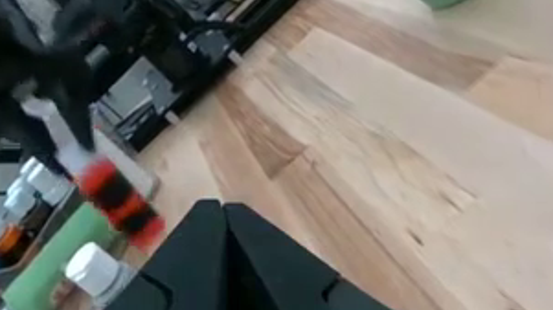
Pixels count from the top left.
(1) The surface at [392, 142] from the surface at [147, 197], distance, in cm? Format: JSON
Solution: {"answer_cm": 30.0}
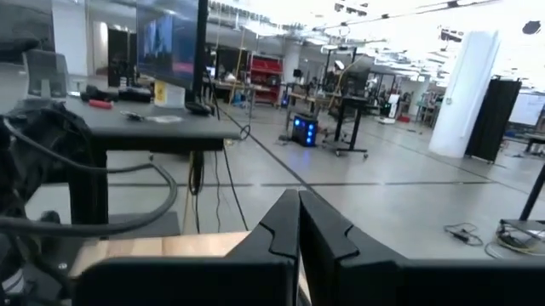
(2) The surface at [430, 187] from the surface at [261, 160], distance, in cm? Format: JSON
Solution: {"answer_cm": 224.6}
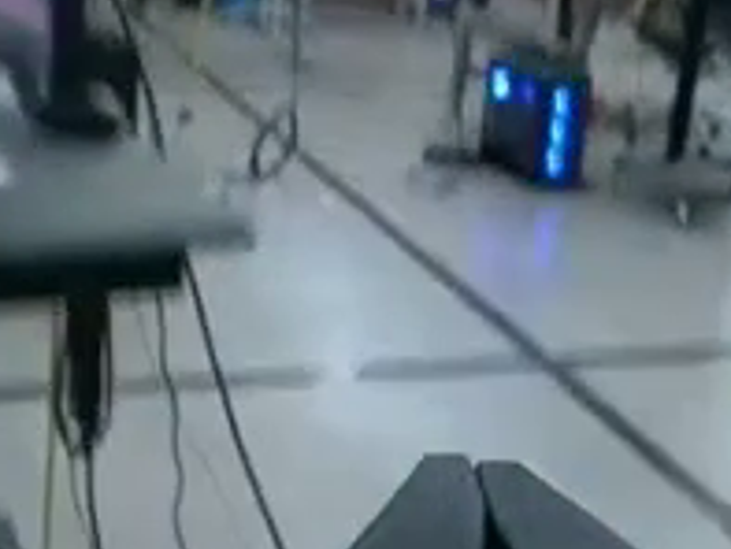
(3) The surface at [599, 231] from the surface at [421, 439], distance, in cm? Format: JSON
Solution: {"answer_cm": 177.1}
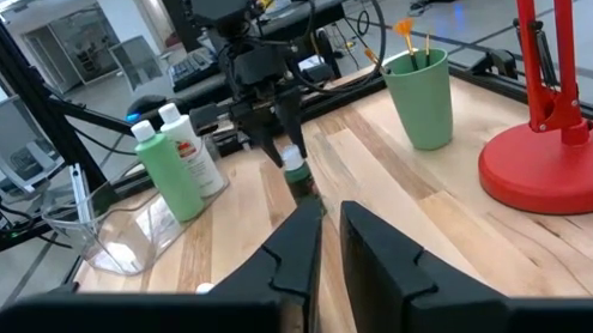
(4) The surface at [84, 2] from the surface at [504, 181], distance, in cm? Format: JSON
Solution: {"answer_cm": 539.3}
